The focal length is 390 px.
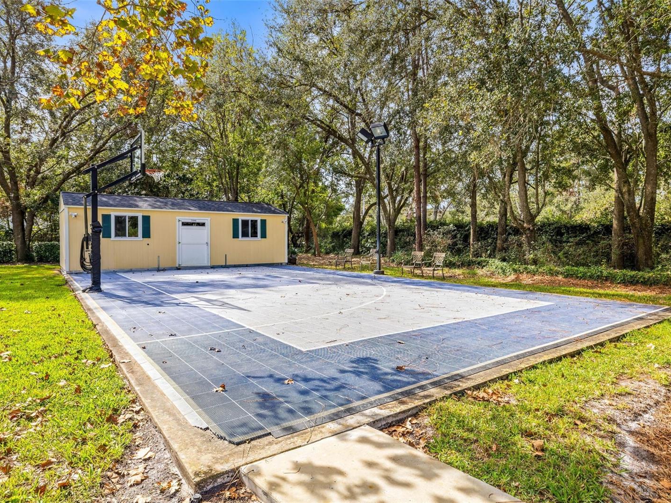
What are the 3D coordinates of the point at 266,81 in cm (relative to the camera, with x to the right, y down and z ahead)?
(-263, -651, 1507)

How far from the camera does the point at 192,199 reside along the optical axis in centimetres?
1717

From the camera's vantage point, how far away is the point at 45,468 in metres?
2.30

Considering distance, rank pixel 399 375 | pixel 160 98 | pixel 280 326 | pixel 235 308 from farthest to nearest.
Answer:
pixel 160 98 → pixel 235 308 → pixel 280 326 → pixel 399 375

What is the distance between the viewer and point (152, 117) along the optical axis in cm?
2001

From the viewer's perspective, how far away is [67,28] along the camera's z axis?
13.9ft

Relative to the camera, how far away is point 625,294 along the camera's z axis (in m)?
9.16

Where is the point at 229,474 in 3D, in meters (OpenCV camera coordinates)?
(-0.58, 1.22, 2.15)

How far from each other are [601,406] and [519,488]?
5.01 ft

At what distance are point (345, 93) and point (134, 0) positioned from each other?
11.1m

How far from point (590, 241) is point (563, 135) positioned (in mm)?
4829

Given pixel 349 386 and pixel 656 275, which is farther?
pixel 656 275

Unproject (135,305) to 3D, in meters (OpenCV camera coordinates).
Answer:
(-3.71, 1.01, 7.36)

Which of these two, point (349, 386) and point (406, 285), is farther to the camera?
point (406, 285)

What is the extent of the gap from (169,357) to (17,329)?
2.83m

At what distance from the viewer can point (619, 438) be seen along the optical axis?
2.58 meters

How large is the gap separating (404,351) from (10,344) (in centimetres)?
467

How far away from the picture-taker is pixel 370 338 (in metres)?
5.04

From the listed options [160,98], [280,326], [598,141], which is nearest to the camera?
[280,326]

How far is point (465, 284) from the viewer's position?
36.5ft

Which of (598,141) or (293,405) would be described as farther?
(598,141)

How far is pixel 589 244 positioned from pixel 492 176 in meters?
4.71

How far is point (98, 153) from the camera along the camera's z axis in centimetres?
2006
